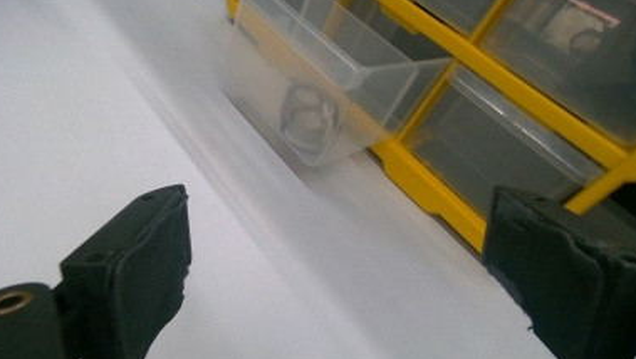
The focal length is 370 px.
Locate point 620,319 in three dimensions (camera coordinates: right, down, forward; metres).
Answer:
(0.052, 0.024, 0.064)

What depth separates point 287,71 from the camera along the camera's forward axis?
0.236 meters

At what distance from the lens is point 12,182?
0.175 meters

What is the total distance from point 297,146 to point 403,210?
0.341ft

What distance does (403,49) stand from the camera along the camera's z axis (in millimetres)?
296

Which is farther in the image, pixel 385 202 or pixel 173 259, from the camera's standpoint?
pixel 385 202

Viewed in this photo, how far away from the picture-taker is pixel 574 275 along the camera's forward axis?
7.1 centimetres

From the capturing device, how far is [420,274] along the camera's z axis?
251 millimetres

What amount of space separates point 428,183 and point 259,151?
136 millimetres

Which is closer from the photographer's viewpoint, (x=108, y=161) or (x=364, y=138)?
(x=108, y=161)

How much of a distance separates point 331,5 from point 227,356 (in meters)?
0.245

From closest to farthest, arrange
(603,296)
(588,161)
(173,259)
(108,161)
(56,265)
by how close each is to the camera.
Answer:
(603,296) → (173,259) → (56,265) → (108,161) → (588,161)

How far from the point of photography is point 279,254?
0.213 m

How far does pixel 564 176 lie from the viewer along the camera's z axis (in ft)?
0.786

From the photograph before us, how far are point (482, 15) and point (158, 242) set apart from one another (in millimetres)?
262

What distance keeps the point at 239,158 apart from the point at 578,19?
22.8 cm

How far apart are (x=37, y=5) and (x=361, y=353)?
35.0 centimetres

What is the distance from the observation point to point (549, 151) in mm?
239

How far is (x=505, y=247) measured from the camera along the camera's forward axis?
0.298 ft

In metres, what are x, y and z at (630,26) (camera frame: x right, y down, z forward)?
(0.172, -0.085, 0.207)

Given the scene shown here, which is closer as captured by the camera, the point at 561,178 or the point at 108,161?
the point at 108,161

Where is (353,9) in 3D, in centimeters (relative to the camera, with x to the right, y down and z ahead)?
(3.0, -14.7, 31.5)

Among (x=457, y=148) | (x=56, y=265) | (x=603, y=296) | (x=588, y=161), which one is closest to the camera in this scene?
(x=603, y=296)
